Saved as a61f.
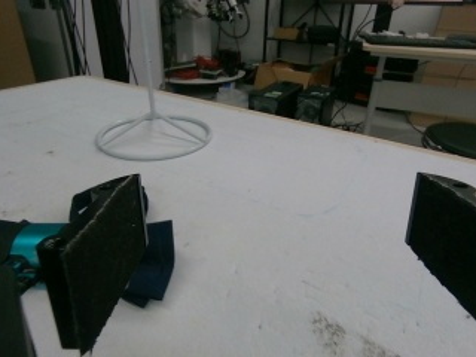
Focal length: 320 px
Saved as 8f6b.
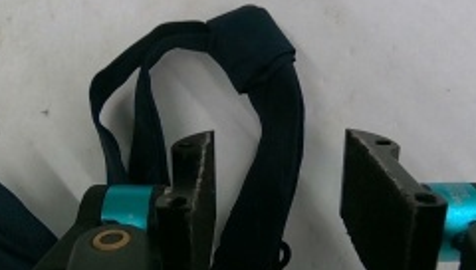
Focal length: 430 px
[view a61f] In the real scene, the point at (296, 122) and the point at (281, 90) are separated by 1.371m, point to point.
